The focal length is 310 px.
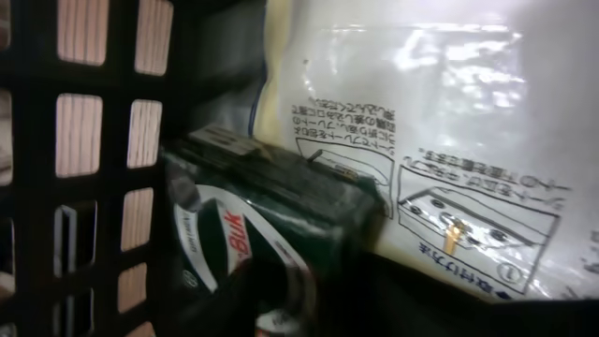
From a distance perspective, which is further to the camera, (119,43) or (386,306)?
(119,43)

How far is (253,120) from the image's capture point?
11.7cm

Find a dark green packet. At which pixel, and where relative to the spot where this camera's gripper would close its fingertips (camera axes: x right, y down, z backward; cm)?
(271, 215), offset (-0.7, -2.1, 1.2)

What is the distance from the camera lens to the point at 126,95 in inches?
4.00

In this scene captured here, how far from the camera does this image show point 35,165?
0.277ft

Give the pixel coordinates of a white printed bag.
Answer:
(440, 111)

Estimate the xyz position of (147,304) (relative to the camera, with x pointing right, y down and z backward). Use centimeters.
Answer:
(-6.9, 6.1, -13.5)

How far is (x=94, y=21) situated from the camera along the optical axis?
0.286ft

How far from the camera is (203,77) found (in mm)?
121

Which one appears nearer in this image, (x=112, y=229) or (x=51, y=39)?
(x=51, y=39)

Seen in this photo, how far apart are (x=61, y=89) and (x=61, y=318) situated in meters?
0.08

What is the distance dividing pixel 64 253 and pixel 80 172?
0.091 feet

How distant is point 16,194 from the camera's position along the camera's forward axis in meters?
0.08

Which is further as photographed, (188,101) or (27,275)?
(188,101)

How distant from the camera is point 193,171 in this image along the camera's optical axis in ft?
0.33

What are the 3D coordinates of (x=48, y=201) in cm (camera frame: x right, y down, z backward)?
(-7.6, 1.0, -9.0)

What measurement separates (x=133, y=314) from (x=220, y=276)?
0.05m

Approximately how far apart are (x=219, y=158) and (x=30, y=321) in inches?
3.07

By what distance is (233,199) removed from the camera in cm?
9.0
